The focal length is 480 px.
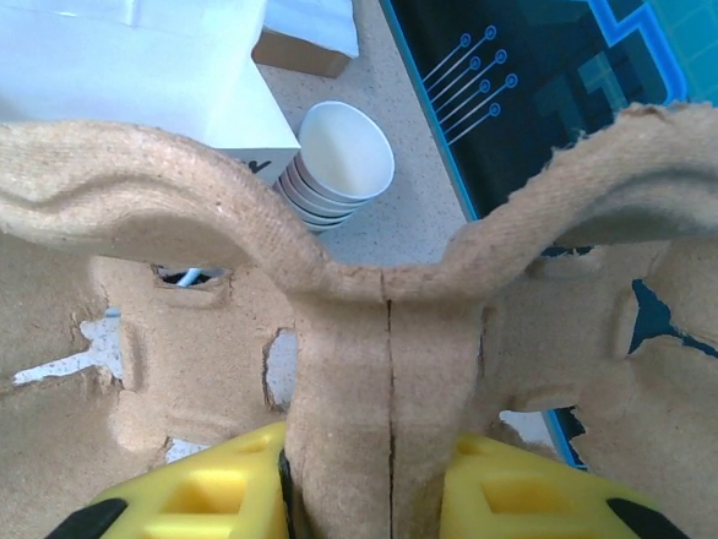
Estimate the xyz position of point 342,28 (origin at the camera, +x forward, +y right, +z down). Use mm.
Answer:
(588, -20, -297)

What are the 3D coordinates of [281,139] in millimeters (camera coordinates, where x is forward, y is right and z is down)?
(248, -40, -68)

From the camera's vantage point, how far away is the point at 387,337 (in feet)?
0.217

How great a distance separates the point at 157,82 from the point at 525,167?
19.75 inches

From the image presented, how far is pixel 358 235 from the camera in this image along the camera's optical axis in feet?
1.916

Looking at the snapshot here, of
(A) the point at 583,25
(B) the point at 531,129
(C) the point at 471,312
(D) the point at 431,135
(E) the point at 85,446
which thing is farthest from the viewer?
(D) the point at 431,135

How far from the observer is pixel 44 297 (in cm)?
11.1

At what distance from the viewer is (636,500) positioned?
62 mm

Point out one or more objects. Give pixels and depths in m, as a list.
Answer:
- pulp carrier [134, 202]: 0.072 m

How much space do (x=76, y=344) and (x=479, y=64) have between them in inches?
26.34

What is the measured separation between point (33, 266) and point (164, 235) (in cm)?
4.7

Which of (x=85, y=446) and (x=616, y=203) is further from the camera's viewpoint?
(x=85, y=446)

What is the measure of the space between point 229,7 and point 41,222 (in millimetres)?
226

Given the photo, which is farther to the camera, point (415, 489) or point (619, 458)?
point (619, 458)

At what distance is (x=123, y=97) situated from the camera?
0.275m

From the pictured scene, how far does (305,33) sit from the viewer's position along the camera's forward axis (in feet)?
1.821

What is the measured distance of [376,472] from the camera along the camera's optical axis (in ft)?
0.219

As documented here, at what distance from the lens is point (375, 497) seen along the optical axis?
6.7 centimetres
